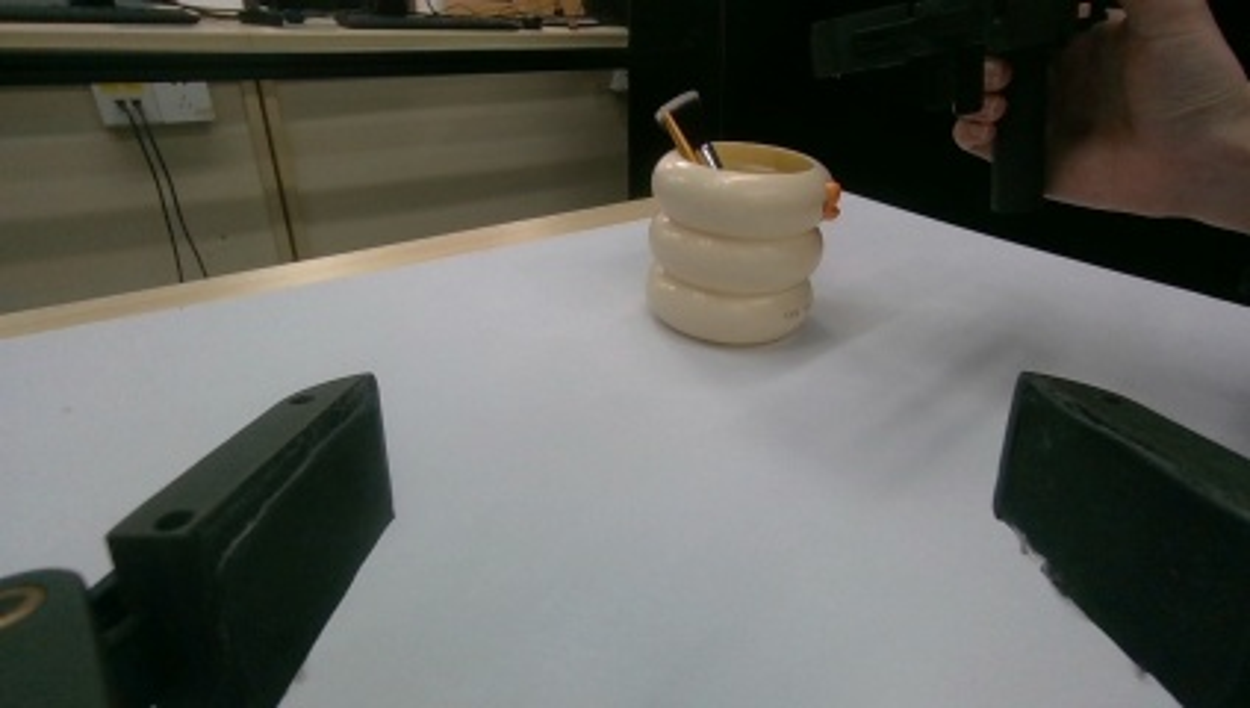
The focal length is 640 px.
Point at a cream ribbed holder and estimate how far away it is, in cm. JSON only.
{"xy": [735, 225], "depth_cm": 33.4}
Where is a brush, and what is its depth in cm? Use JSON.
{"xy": [679, 113], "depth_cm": 38.4}
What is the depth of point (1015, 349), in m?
0.388
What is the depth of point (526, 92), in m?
1.704
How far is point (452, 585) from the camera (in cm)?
21.7
